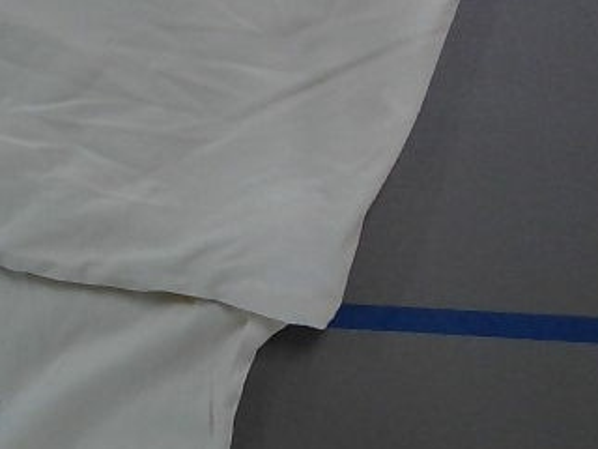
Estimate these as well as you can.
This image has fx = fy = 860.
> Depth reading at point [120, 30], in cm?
about 33.8 cm
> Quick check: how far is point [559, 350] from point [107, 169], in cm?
about 18.9 cm
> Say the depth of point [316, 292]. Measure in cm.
about 32.0 cm
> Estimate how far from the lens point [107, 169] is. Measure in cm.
about 33.4 cm
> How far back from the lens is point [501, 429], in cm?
about 33.6 cm
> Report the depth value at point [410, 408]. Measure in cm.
about 33.6 cm
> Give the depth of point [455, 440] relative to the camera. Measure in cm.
about 33.6 cm
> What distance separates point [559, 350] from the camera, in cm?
about 33.6 cm
